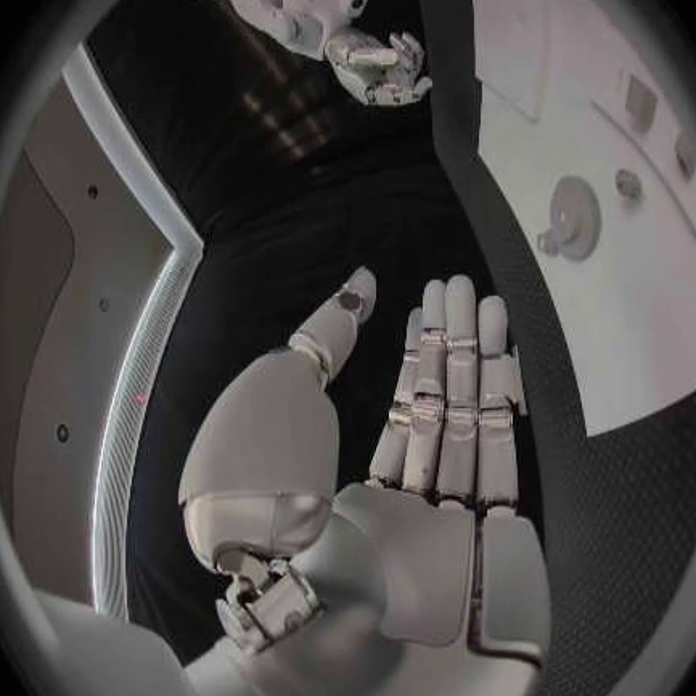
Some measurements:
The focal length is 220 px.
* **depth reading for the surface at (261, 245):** 1139 millimeters
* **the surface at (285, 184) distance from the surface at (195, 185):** 652 millimeters
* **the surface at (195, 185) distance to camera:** 1126 millimeters
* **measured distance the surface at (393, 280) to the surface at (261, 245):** 792 millimeters
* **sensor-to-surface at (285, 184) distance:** 1179 millimeters
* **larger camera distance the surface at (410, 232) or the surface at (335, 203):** The surface at (335, 203)
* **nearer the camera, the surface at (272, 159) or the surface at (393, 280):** The surface at (393, 280)
